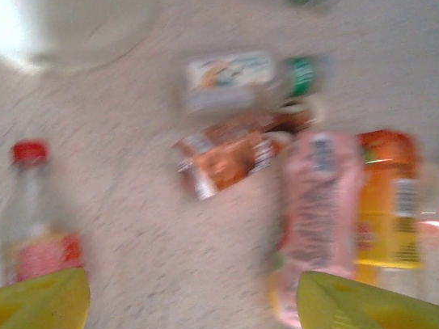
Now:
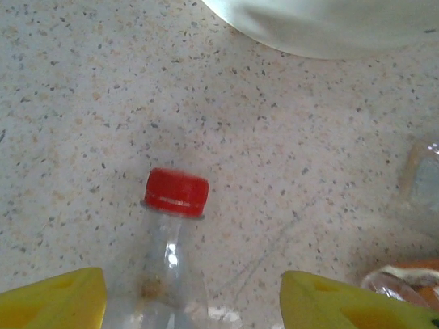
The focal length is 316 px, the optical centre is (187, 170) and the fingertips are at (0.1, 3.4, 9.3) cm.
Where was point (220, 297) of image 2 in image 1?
[98, 219]
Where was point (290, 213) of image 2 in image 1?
[118, 151]
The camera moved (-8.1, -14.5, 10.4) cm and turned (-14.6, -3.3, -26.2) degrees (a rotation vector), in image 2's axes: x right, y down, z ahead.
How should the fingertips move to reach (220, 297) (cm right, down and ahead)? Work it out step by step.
Match in image 1: (98, 219)
Lens distortion: small
With the camera's turn undone = (98, 219) rotated by (14.6, 3.3, 26.2) degrees = (122, 101)
Shift in y = 101 - 297 = -196 px
Pixels from centre = 101 - 170 = -69 px
Depth = (focal length × move down - pixels from centre × move ahead) / shift = (316 × (-14.5) - (-69) × 10.4) / (-196) = (-4582 - (-717.6)) / (-196) = -3864.4 / (-196) = 19.7 cm
Right of the camera = (x - centre x) × depth / focal length = (220 - 187) × 19.7 / 316 = 2.1 cm
Down from the camera = (y - centre y) × depth / focal length = (297 - 170) × 19.7 / 316 = 7.9 cm
Offset = (right, down, depth) - fingertips = (2.1, 7.9, 19.7) - (0.1, 3.4, 9.3) = (2.0, 4.5, 10.4) cm
Between the fingers? no
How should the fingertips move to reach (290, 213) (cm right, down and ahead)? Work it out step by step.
Match in image 1: (118, 151)
Lens distortion: small
With the camera's turn undone = (118, 151) rotated by (14.6, 3.3, 26.2) degrees = (168, 44)
Shift in y = 44 - 213 = -169 px
Pixels from centre = 44 - 170 = -126 px
Depth = (focal length × move down - pixels from centre × move ahead) / shift = (316 × (-14.5) - (-126) × 10.4) / (-169) = (-4582 - (-1310.4)) / (-169) = -3271.6 / (-169) = 19.4 cm
Right of the camera = (x - centre x) × depth / focal length = (290 - 187) × 19.4 / 316 = 6.3 cm
Down from the camera = (y - centre y) × depth / focal length = (213 - 170) × 19.4 / 316 = 2.6 cm
Offset = (right, down, depth) - fingertips = (6.3, 2.6, 19.4) - (0.1, 3.4, 9.3) = (6.2, -0.8, 10.1) cm
Between the fingers? no
